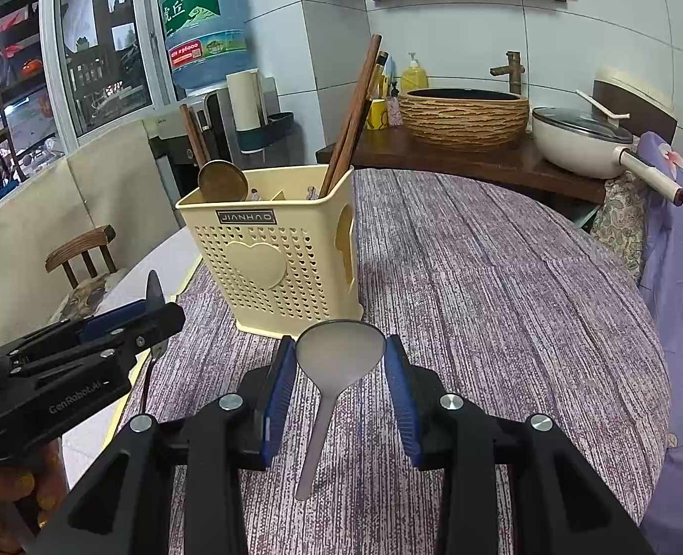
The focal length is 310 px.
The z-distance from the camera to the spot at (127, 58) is 682 millimeters.
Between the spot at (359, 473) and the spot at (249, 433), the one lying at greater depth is the spot at (359, 473).
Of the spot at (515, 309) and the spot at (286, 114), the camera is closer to the spot at (515, 309).
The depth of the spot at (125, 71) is 700 millimeters.
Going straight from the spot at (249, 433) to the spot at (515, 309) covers 303 millimeters.
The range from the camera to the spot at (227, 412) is 72 millimeters.
